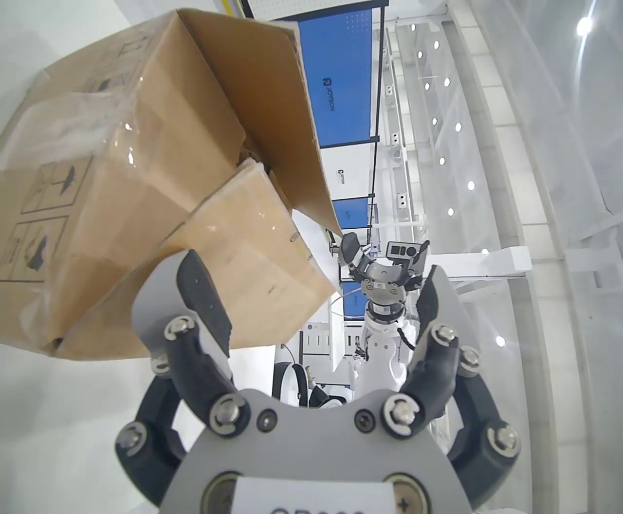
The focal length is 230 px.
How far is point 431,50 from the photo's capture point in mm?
7315

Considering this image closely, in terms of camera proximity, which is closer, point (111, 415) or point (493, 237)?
point (111, 415)

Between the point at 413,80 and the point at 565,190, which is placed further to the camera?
the point at 413,80

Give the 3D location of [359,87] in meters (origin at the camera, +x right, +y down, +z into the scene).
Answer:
(0.416, -1.719, 2.302)

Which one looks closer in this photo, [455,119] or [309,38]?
[309,38]

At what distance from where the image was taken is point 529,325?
600.6 centimetres

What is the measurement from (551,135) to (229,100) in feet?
27.635

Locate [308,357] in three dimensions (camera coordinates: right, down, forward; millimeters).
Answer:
(-122, 1363, 3142)

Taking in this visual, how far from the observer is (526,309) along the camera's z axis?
6109 millimetres

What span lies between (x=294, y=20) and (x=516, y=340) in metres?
8.392

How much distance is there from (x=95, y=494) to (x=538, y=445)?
8.824m

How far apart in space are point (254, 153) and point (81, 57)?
6.84 inches

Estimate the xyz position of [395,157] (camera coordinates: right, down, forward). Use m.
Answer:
(2.538, -3.266, 7.584)

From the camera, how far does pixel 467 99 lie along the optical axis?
6.819 meters

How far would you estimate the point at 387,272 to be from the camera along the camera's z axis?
0.369 meters

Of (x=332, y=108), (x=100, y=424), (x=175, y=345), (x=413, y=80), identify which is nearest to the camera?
(x=175, y=345)

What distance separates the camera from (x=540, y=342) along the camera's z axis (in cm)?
560.3

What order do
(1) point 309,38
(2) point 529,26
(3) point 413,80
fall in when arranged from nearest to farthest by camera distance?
(1) point 309,38 → (2) point 529,26 → (3) point 413,80

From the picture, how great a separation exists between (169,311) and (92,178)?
9.1 centimetres

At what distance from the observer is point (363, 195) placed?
4.221m

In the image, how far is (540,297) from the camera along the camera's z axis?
227.18 inches

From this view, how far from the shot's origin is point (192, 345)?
7.0cm

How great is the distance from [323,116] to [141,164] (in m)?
2.977
